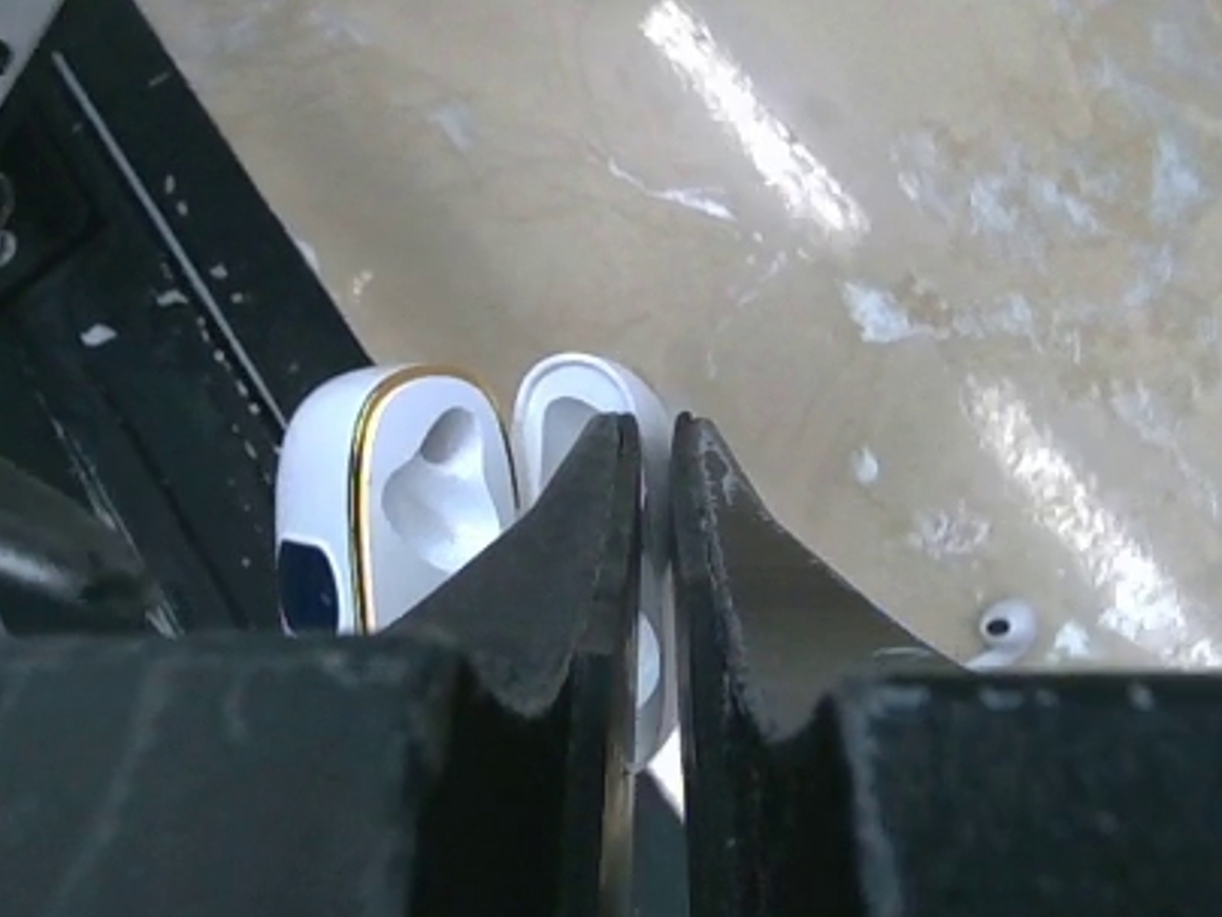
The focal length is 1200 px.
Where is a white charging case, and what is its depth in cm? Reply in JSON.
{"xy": [391, 482], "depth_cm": 13.8}
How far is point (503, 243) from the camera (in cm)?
40.1
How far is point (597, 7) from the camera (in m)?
0.416
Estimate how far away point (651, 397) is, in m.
0.150
